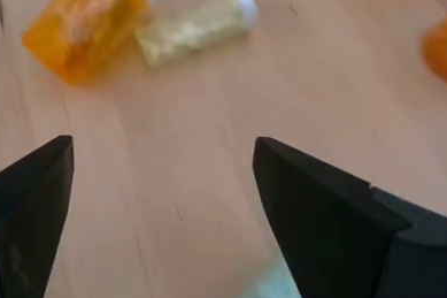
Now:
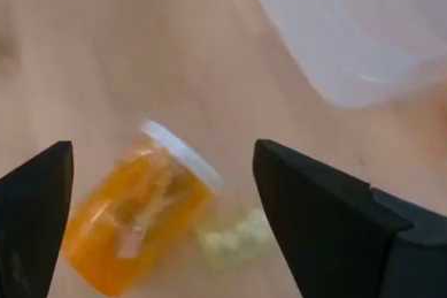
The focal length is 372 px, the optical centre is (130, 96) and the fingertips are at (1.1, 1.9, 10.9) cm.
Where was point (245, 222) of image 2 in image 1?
[177, 31]
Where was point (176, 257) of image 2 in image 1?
[122, 62]
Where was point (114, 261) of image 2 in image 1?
[70, 46]
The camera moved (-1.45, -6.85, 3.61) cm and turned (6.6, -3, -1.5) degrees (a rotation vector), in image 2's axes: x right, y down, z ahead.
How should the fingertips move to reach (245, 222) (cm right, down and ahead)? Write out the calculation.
Match in image 1: (177, 31)
Lens distortion: small
With the camera's turn undone = (177, 31) rotated by (-6.6, 3, 1.5) degrees = (197, 76)
Disparity in y = 76 - 222 = -146 px
Pixels from centre = 76 - 96 = -20 px
Depth = (focal length * move down - pixels from centre * move ahead) / disparity = (372 * (-6.85) - (-20) * 3.61) / (-146) = (-2548.2 - (-72.2)) / (-146) = -2476 / (-146) = 17.0 cm
Right of the camera = (x - centre x) * depth / focal length = (245 - 130) * 17.0 / 372 = 5.3 cm
Down from the camera = (y - centre y) * depth / focal length = (222 - 96) * 17.0 / 372 = 5.8 cm
From the fingertips = (right, down, depth) - fingertips = (5.3, 5.8, 17.0) - (1.1, 1.9, 10.9) = (4.2, 3.9, 6.1) cm
Would the fingertips close on that exact spot? no
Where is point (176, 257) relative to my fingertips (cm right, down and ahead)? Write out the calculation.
Match in image 1: (122, 62)
Lens distortion: small
With the camera's turn undone = (122, 62) rotated by (-6.6, 3, 1.5) degrees = (142, 105)
Disparity in y = 105 - 257 = -152 px
Pixels from centre = 105 - 96 = 9 px
Depth = (focal length * move down - pixels from centre * move ahead) / disparity = (372 * (-6.85) - 9 * 3.61) / (-152) = (-2548.2 - 32.49) / (-152) = -2580.69 / (-152) = 17.0 cm
Right of the camera = (x - centre x) * depth / focal length = (176 - 130) * 17.0 / 372 = 2.1 cm
Down from the camera = (y - centre y) * depth / focal length = (257 - 96) * 17.0 / 372 = 7.4 cm
From the fingertips = (right, down, depth) - fingertips = (2.1, 7.4, 17.0) - (1.1, 1.9, 10.9) = (1.0, 5.5, 6.1) cm
Would the fingertips close on that exact spot? no
